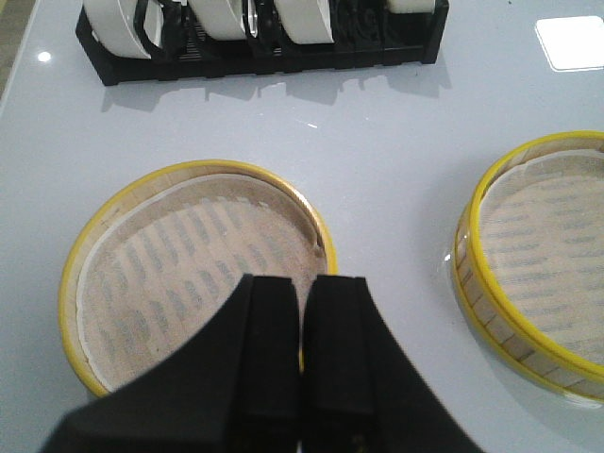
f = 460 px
The 3D distance between the surface at (x=456, y=354) and the surface at (x=445, y=80) comes to 31.6cm.
The camera sees the surface at (x=453, y=67) at a depth of 55.5cm.
Between the surface at (x=456, y=354) and the surface at (x=349, y=105), the object deeper in the scene is the surface at (x=349, y=105).
Seen from the camera, the surface at (x=427, y=180) lies at a depth of 47.5cm.
The camera sees the surface at (x=375, y=52) at a depth of 54.4cm.
From the lens, the surface at (x=36, y=184) is about 49.3cm away.
